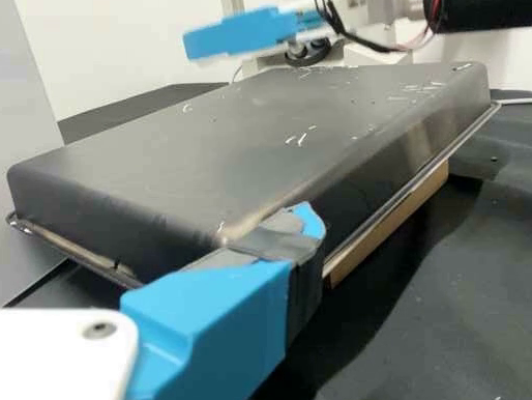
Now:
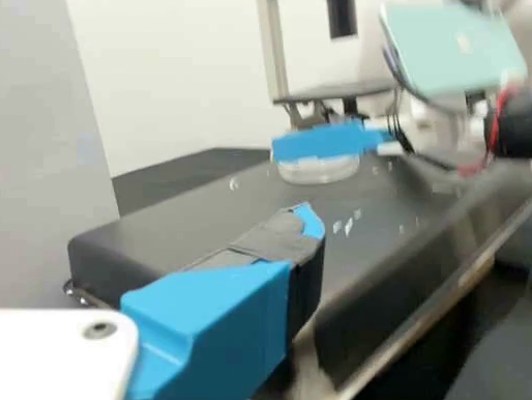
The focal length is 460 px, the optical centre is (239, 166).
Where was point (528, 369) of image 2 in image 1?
[477, 271]
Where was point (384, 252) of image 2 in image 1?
[336, 160]
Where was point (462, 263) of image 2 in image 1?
[415, 173]
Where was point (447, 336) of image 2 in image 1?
[400, 246]
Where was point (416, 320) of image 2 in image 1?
[368, 226]
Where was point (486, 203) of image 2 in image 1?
[442, 113]
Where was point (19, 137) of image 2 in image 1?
out of view
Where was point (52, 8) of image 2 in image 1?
out of view
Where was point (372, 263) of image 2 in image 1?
[323, 170]
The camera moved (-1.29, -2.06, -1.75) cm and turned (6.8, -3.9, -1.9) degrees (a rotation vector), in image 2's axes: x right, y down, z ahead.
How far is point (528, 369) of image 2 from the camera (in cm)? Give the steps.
Same point in image 1: (477, 271)
Lens distortion: too large to triangulate
Estimated depth ~ 29.8 cm
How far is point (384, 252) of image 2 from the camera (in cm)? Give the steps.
Same point in image 1: (336, 160)
Lens distortion: small
Without the rotation = (336, 160) rotated by (-6.8, 3.9, 1.9) degrees = (369, 219)
Shift in y = 219 - 252 = -33 px
Pixels from centre = 219 - 166 = 53 px
Depth = (focal length * move down - pixels from centre * move ahead) / shift = (460 * (-2.06) - 53 * (-1.75)) / (-33) = (-947.6 - (-92.75)) / (-33) = -854.85 / (-33) = 25.9 cm
